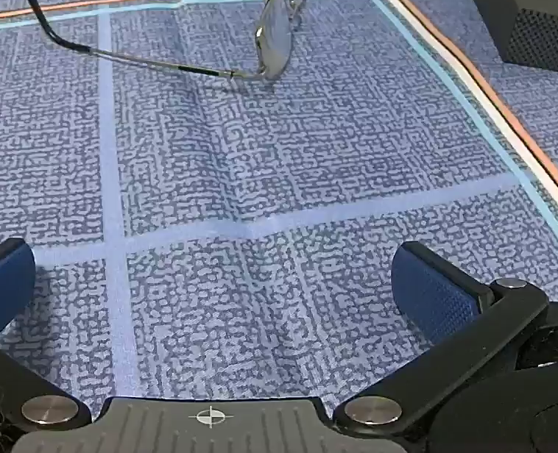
pixel (238, 276) depth: 158 millimeters
pixel (425, 236) depth: 173 millimeters
pixel (386, 342) depth: 148 millimeters
pixel (343, 395) depth: 136 millimeters
pixel (73, 309) depth: 144 millimeters
